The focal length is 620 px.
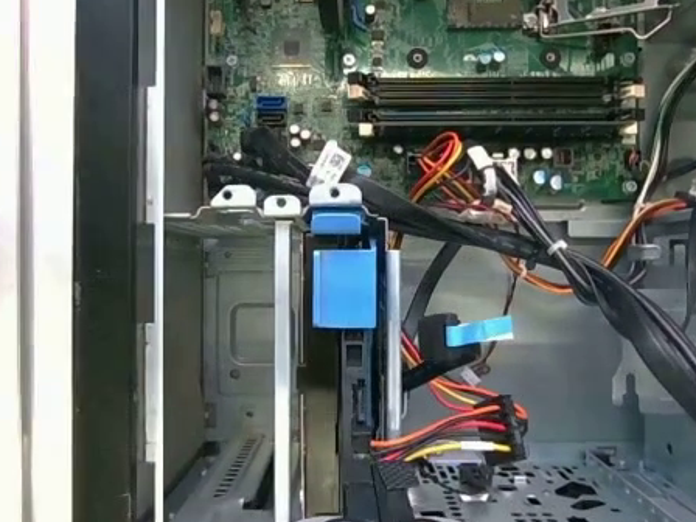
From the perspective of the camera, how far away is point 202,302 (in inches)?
14.03

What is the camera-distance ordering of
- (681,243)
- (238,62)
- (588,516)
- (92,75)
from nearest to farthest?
(92,75), (588,516), (681,243), (238,62)

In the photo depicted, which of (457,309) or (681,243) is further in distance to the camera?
(457,309)

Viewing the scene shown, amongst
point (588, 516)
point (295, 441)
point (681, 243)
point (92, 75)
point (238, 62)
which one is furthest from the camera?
point (238, 62)

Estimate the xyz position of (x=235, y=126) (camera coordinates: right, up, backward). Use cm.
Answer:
(-6.4, 7.6, -34.7)

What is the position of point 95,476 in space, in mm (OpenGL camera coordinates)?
(-78, -67, -189)

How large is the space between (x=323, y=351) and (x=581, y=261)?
0.474 feet

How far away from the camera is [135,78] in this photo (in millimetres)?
193

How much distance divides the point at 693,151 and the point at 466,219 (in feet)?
0.519

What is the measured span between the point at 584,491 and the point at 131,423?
0.231m

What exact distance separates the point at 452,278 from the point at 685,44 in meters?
0.191

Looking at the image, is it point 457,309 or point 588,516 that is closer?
point 588,516

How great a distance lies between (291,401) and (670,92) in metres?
0.276

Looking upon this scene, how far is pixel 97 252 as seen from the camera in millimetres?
189

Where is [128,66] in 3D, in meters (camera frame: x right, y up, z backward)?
(-0.069, 0.061, -0.190)

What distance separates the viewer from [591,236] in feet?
1.155

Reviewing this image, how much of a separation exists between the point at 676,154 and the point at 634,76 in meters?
0.053

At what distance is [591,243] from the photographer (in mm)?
357

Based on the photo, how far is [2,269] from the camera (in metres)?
0.366

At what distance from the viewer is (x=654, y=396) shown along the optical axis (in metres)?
0.302

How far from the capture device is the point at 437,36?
1.141 feet

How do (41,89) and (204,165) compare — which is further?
(41,89)

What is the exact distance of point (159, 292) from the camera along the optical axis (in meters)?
0.196
